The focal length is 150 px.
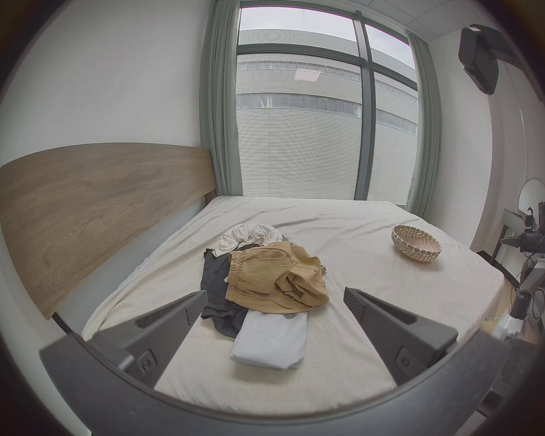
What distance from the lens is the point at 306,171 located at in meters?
1.50

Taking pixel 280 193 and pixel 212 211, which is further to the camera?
pixel 280 193

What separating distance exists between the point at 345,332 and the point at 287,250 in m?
0.27

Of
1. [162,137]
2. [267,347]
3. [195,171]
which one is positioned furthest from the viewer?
[195,171]

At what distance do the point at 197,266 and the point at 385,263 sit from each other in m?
0.76

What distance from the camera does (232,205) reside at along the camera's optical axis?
3.807 feet

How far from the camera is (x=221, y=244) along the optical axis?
0.55m

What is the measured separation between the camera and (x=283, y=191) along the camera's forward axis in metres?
1.57

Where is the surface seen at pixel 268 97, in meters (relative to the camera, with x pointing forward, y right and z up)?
(1.228, -0.039, 1.218)

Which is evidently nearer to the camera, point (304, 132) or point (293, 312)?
point (293, 312)

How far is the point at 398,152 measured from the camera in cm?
128.8

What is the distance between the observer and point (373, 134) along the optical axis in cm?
123.2

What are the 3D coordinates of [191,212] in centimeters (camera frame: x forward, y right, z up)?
(100.0, -59.0, 4.4)

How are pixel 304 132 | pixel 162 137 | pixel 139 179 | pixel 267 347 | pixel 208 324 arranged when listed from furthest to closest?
pixel 304 132
pixel 162 137
pixel 139 179
pixel 208 324
pixel 267 347

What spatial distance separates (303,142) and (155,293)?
161.3cm

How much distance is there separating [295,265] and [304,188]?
125.4 cm

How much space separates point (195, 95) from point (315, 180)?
144.6 centimetres

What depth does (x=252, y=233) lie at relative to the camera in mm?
632

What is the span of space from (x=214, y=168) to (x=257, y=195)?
20.49 inches

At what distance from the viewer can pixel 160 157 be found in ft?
2.05

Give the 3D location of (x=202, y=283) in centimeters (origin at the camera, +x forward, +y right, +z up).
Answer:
(40.7, -21.5, -20.2)

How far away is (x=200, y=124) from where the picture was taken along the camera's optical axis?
1.16m

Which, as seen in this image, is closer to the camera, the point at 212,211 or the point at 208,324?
the point at 208,324
